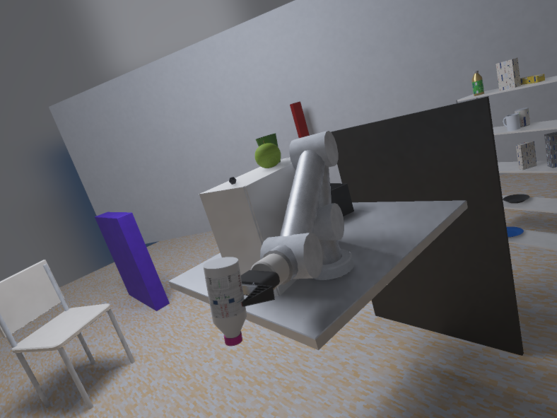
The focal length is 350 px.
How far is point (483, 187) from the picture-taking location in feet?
4.602

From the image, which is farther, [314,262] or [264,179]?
[264,179]

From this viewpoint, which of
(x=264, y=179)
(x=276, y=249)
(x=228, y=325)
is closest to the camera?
(x=228, y=325)

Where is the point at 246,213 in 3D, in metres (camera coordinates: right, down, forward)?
(-0.081, 0.011, 0.877)

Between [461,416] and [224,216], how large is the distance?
124.9 centimetres

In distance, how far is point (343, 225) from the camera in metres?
0.954

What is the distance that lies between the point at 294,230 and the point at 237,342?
11.22 inches

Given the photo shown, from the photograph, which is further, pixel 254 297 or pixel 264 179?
pixel 264 179

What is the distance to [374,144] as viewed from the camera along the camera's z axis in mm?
1688

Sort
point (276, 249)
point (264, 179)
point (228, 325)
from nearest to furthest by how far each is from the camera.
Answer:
point (228, 325)
point (276, 249)
point (264, 179)

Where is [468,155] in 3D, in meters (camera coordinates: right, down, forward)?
(0.765, -0.213, 1.397)

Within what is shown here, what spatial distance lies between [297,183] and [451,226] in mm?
1015

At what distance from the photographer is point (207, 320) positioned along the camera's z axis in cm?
268.1

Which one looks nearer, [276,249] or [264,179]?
[276,249]

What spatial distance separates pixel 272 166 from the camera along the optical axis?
103.6 cm

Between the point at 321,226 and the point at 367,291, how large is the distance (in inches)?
7.65

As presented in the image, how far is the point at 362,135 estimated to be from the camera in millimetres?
1720

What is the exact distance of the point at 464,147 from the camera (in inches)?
54.99

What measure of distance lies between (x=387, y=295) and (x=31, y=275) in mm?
2266

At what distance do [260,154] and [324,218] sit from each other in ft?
0.915

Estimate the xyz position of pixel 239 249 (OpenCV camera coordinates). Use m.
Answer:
(-0.105, 0.109, 0.943)

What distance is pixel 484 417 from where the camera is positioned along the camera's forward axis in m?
1.332

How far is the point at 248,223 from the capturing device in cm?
88.5
